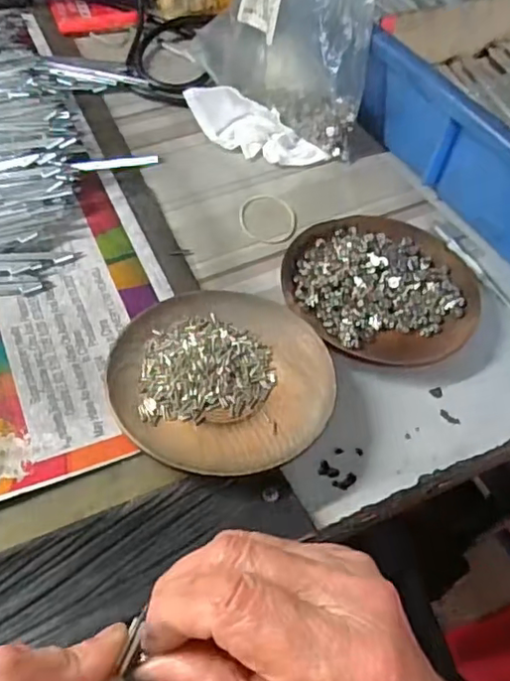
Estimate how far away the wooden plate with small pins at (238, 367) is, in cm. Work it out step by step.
Edge pixels: (106, 385), (337, 385)
Real size: about 12.2 cm
Size in the image = 337 - 106 = 231 px
Focal length: about 600 px
Distance = focal length * real size / size in the image = 600 * 12.2 / 231 = 31.7 cm
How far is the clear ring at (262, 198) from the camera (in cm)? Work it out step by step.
Edge pixels: (238, 219), (297, 219)
Real size: about 4.1 cm
Size in the image = 297 - 238 = 59 px
Distance = focal length * real size / size in the image = 600 * 4.1 / 59 = 41.7 cm
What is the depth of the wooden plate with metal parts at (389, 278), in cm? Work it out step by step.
Edge pixels: (281, 289), (480, 289)
Real size: about 12.1 cm
Size in the image = 480 - 281 = 199 px
Distance = focal length * real size / size in the image = 600 * 12.1 / 199 = 36.5 cm
